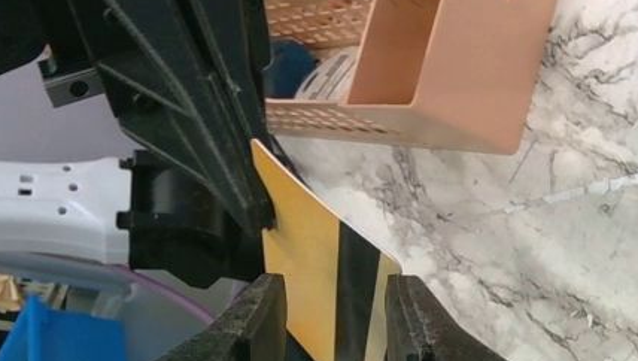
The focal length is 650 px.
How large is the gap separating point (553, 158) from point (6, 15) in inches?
11.14

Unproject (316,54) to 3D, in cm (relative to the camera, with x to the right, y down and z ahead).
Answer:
(0.0, -11.4, 59.3)

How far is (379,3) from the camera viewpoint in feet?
1.29

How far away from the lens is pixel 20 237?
17.57 inches

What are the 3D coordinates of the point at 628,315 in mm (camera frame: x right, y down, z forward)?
(152, 66, 302)

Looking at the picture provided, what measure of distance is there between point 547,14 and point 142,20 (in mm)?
290

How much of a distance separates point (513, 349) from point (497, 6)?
0.634 feet

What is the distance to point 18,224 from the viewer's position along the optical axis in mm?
436

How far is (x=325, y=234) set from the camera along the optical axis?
6.18 inches

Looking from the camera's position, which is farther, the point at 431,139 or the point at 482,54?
the point at 431,139

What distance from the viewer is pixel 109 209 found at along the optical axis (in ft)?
1.47

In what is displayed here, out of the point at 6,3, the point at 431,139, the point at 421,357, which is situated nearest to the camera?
the point at 421,357

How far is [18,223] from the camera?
0.43 m

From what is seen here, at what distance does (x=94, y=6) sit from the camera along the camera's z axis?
7.83 inches

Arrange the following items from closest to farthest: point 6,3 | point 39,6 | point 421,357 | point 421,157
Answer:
point 421,357
point 39,6
point 6,3
point 421,157

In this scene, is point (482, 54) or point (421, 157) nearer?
point (482, 54)

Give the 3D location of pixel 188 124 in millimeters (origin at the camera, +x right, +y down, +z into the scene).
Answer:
(-39, -17, 201)

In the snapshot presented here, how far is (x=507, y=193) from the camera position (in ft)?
1.26

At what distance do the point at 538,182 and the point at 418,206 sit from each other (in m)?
0.10

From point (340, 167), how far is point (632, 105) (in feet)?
0.83

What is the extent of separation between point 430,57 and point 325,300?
203 millimetres

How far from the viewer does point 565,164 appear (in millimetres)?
355

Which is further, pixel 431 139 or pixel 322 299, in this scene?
pixel 431 139
